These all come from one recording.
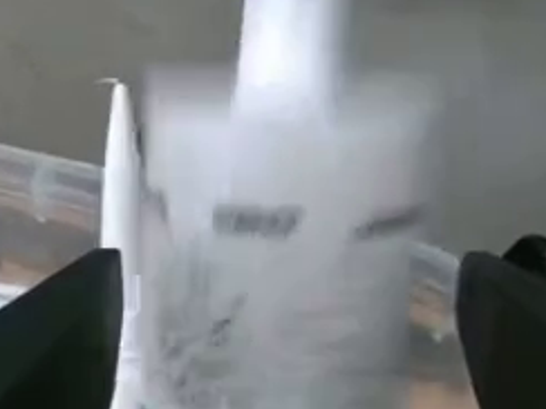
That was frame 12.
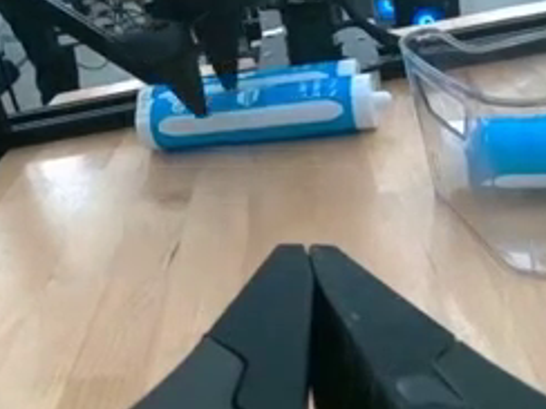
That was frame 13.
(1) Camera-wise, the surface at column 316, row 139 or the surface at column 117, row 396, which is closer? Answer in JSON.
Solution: {"answer": "surface at column 117, row 396"}
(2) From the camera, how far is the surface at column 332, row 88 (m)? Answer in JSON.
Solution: {"answer_m": 0.63}
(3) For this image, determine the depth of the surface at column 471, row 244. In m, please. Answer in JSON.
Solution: {"answer_m": 0.45}
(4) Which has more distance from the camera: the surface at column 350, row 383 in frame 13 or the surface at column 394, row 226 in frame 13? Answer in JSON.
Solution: {"answer": "surface at column 394, row 226 in frame 13"}
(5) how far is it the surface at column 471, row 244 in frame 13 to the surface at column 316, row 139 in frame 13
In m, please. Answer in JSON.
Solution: {"answer_m": 0.22}
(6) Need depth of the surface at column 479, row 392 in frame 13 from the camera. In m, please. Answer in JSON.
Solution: {"answer_m": 0.07}
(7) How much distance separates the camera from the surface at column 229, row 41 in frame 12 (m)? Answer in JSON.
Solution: {"answer_m": 1.46}
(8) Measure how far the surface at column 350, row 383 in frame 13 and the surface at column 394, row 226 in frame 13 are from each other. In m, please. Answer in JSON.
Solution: {"answer_m": 0.41}
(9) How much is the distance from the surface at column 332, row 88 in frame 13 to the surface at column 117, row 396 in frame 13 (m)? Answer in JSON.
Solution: {"answer_m": 0.35}
